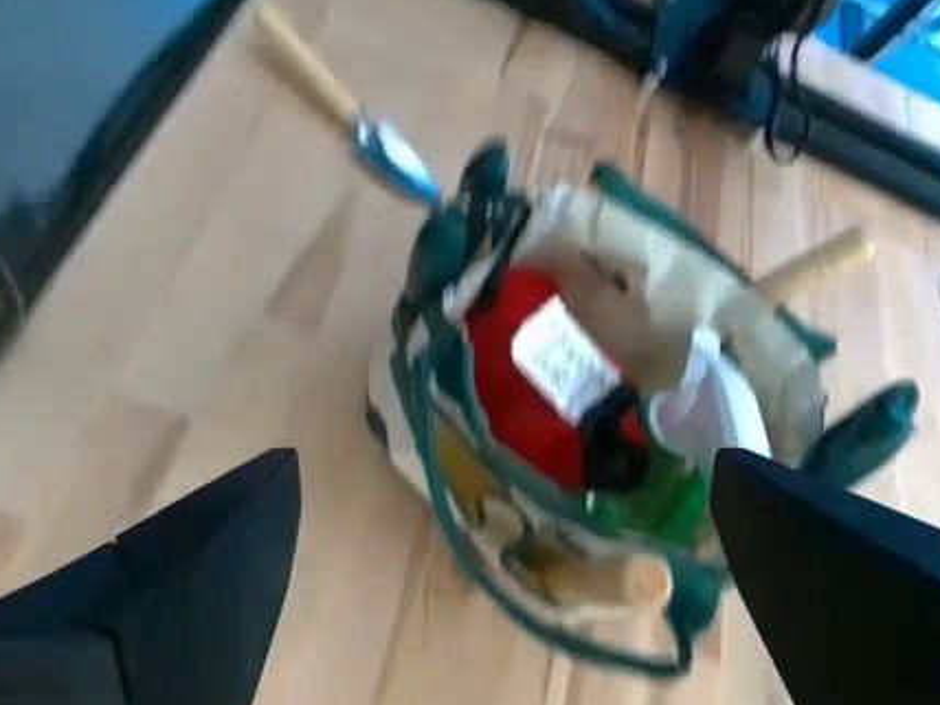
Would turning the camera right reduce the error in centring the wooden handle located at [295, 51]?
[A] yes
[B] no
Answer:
B
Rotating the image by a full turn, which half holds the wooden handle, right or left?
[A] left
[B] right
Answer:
A
